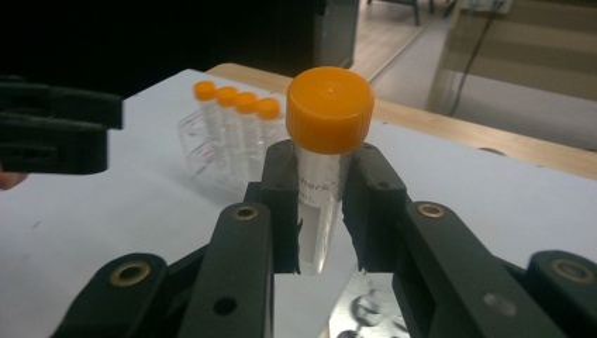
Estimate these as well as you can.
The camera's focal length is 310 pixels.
From where the picture was taken, the spot at pixel 349,289 is about 185 mm away.
From where the picture was taken, the tube near 321,175 is about 84 mm away.
From where the picture was taken, the spot at pixel 155,259 is about 62 mm away.
From where the picture was taken, the spot at pixel 280,321 is about 241 mm away.
From where the picture was taken, the spot at pixel 340,134 is about 69 mm away.
From where the picture was taken, the spot at pixel 40,188 is about 352 mm away.
Along the camera's viewing axis, the spot at pixel 520,164 is 382 mm out.
